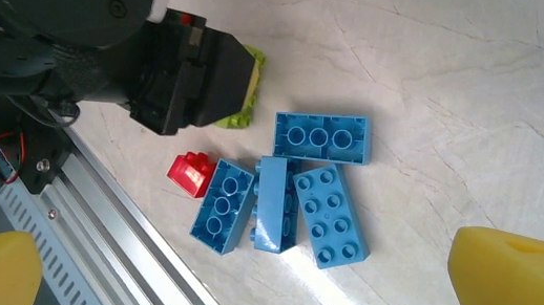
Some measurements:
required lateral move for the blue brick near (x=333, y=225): right
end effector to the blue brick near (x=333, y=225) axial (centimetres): 13.3
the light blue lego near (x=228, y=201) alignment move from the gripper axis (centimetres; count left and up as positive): (+0.8, -13.1)
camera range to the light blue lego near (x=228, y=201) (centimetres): 30.3
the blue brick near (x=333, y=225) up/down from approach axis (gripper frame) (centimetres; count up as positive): -12.0
